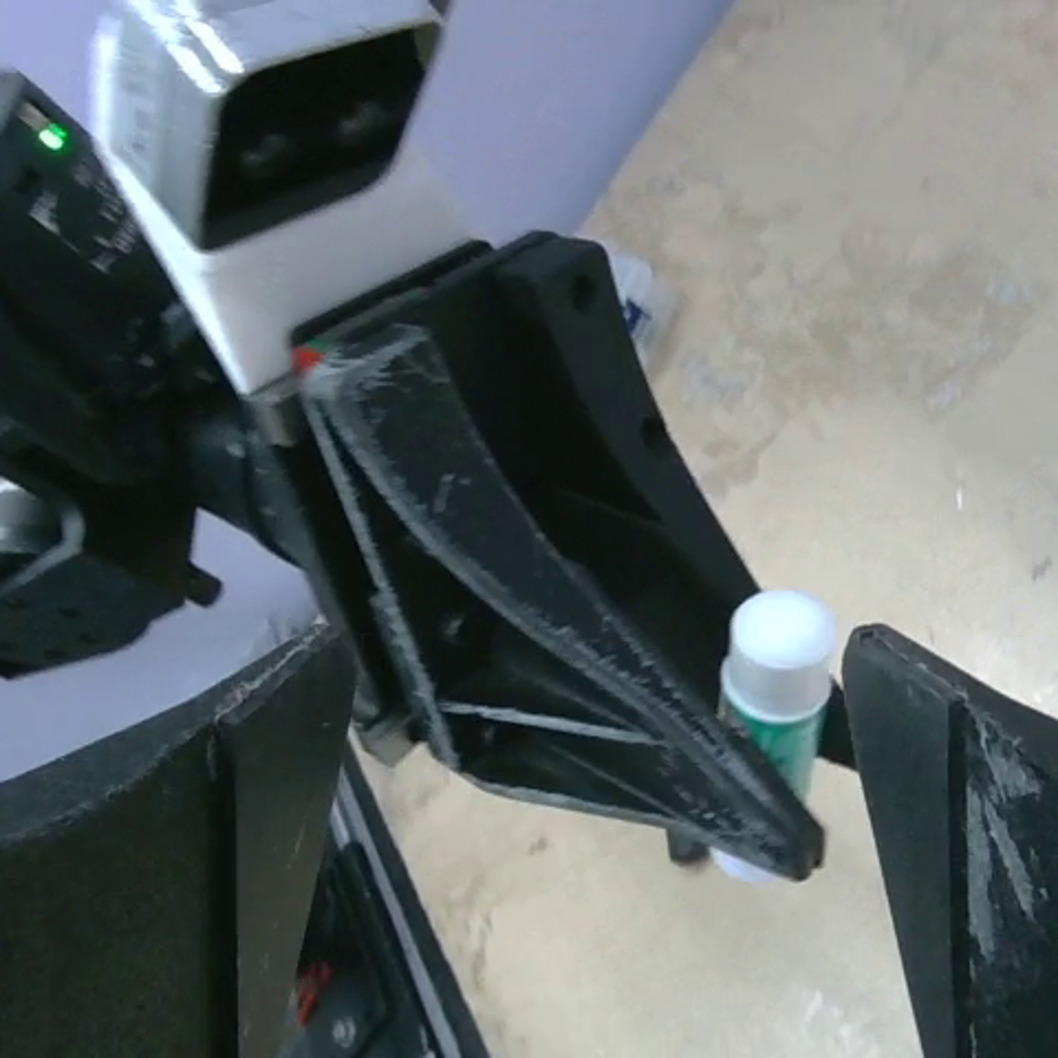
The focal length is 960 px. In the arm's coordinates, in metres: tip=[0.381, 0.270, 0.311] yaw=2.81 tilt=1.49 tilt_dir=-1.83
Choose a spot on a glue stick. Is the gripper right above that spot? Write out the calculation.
Glue stick: at (781, 629)
Going straight down, the gripper lands at: (744, 788)
Offset right in the image ≈ 0.020 m
Offset up in the image ≈ 0.019 m
Image right, in the arm's axes = (cos(yaw), sin(yaw)) = (cos(2.81), sin(2.81)) = (-0.946, 0.326)
Image up, in the arm's axes = (-sin(yaw), cos(yaw)) = (-0.326, -0.946)
Move = offset right × image right + offset up × image up = 0.020 × (-0.946, 0.326) + 0.019 × (-0.326, -0.946) = (-0.025, -0.011) m
Target = tip + move = (0.381, 0.270) + (-0.025, -0.011) = (0.356, 0.259) m
Distance to move = √((-0.025)² + (-0.011)²) = 0.027 m
Lined up (within 0.02 m)? 0.027 ≥ 0.02, so no
